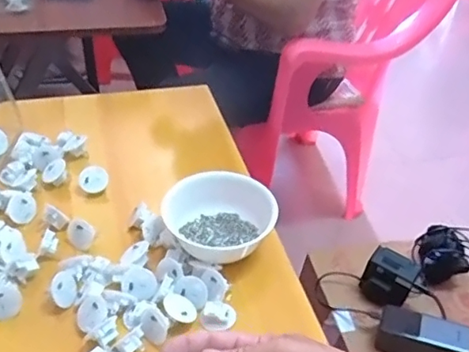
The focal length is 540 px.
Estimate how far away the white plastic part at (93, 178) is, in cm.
63.3
